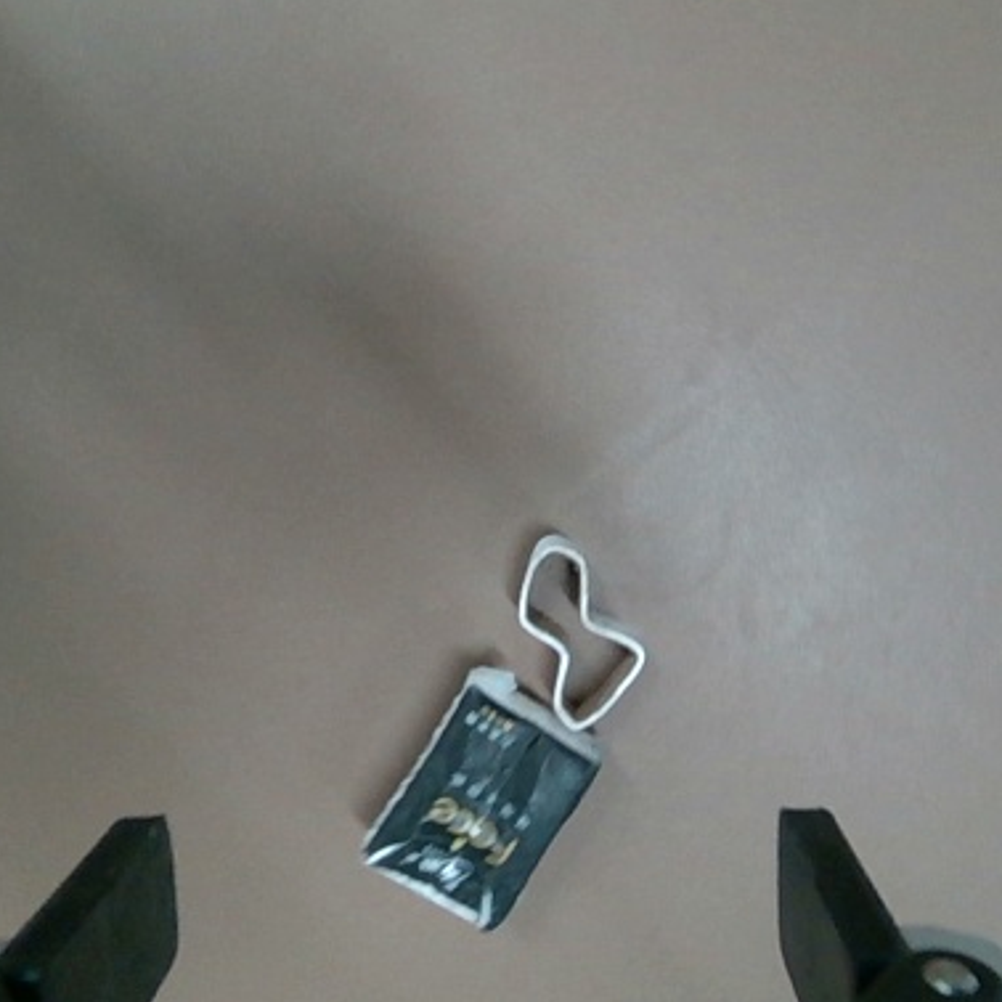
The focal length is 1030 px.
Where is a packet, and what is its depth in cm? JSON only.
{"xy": [483, 809], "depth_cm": 33.3}
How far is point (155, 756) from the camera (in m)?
0.364
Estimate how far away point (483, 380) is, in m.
0.348
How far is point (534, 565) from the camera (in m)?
0.349
